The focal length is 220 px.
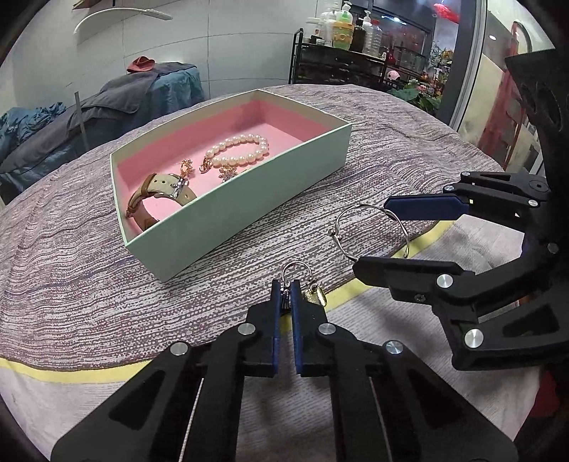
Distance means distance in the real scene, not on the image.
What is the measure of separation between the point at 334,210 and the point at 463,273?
12.0 centimetres

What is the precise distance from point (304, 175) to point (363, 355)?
142 mm

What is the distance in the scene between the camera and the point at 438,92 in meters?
2.73

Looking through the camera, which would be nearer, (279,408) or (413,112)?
(279,408)

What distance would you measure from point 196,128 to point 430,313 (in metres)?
0.28

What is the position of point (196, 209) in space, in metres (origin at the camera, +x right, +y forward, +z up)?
(-0.051, 0.120, 0.011)

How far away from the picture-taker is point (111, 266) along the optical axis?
14.0 centimetres

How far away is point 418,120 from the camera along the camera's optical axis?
1.164 ft

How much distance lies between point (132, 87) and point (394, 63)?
4641 millimetres

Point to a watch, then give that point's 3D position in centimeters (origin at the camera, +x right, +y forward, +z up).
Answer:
[160, 195], at (-7.3, 11.4, 2.0)

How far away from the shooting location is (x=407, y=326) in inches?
4.32

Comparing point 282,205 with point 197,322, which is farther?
point 282,205

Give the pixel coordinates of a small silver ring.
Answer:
[296, 271]

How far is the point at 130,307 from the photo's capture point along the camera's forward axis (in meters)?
0.12

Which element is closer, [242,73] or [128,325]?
[128,325]

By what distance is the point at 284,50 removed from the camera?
928mm

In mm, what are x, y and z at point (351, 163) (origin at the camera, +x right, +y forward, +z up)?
(71, 213, 68)

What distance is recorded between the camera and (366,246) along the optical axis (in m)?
0.15

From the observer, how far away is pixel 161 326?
0.12 m
